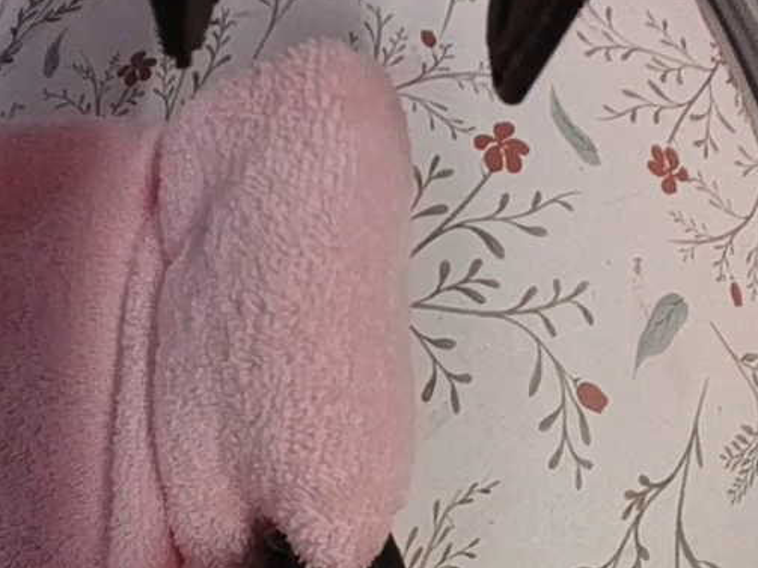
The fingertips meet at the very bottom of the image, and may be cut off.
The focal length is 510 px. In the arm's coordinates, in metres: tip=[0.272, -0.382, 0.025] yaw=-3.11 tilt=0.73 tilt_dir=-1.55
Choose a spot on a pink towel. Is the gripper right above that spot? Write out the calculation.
Pink towel: at (133, 348)
Spot straight below the gripper: (333, 547)
Offset right in the image ≈ -0.044 m
Offset up in the image ≈ 0.041 m
Image right, in the arm's axes = (cos(yaw), sin(yaw)) = (cos(-3.11), sin(-3.11)) = (-1.000, -0.032)
Image up, in the arm's axes = (-sin(yaw), cos(yaw)) = (0.032, -1.000)
Move = offset right × image right + offset up × image up = -0.044 × (-1.000, -0.032) + 0.041 × (0.032, -1.000) = (0.045, -0.040) m
Goal = tip + move = (0.272, -0.382) + (0.045, -0.040) = (0.317, -0.422) m
Distance to move = √(0.045² + (-0.040)²) = 0.060 m
Lined up (within 0.02 m)? 0.060 ≥ 0.02, so no
